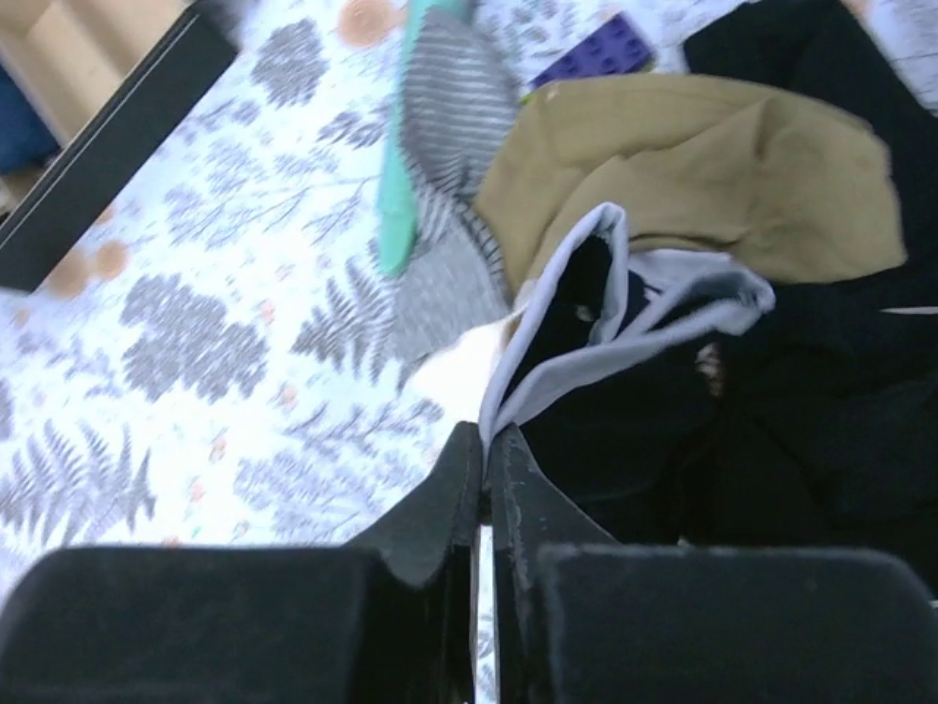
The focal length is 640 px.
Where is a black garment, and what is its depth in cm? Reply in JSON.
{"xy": [792, 44], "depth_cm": 31.5}
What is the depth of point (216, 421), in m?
0.424
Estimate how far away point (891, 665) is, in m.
0.030
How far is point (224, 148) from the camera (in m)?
0.441
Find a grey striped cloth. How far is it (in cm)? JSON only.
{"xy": [459, 96], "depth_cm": 36.4}
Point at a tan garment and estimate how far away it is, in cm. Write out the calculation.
Pixel: (745, 172)
Edge pixels: (482, 185), (886, 174)
Span in pixels = sqrt((886 - 482)**2 + (185 - 174)**2) = 404 px
True span ~ 19.5 cm
Distance from the camera = focal length * true span / span in pixels = 640 * 19.5 / 404 = 30.9 cm
